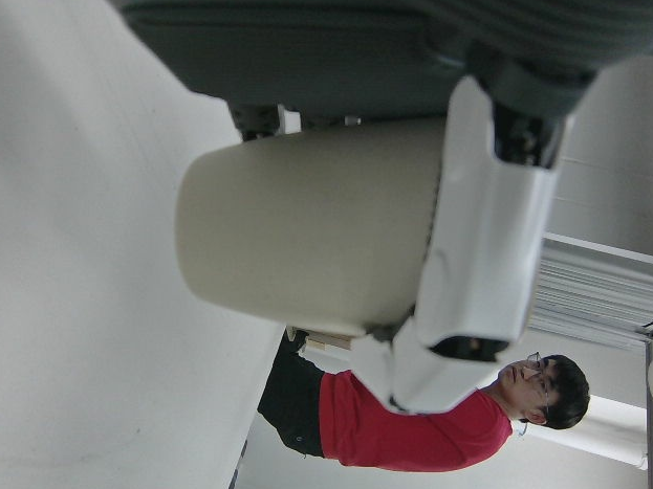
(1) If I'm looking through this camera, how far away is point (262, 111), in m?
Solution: 0.137 m
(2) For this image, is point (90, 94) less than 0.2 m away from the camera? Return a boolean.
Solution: False
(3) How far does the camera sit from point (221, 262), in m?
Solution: 0.129 m
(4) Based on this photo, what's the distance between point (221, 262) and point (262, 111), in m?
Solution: 0.044 m
